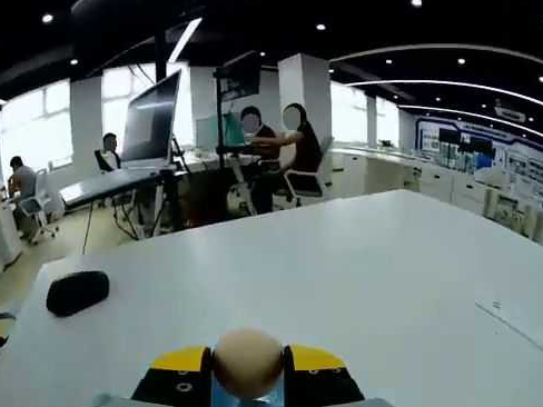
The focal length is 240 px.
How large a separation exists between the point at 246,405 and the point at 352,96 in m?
6.383

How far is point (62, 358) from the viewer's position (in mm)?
119

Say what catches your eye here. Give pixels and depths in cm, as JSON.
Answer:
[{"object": "mouse", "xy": [77, 291], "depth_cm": 19.8}]

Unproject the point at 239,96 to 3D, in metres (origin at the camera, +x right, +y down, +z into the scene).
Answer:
(-0.201, -0.756, 1.513)

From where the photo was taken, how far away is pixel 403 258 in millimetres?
336

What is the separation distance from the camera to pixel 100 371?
0.403ft

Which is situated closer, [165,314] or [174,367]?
[174,367]

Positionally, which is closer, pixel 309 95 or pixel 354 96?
pixel 309 95

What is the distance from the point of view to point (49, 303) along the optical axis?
17.0 centimetres

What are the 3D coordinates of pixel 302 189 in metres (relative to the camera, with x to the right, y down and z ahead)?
(0.269, -0.125, 2.060)

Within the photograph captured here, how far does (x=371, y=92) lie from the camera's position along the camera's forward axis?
18.395ft

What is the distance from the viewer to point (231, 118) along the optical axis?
5.126 feet

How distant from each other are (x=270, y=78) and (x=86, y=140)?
3.891m

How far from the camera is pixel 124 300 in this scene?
22.5 cm

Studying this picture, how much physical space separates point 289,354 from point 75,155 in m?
4.674

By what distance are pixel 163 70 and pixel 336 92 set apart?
5.430 meters

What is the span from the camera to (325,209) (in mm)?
575

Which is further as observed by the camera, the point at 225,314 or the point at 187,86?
the point at 187,86
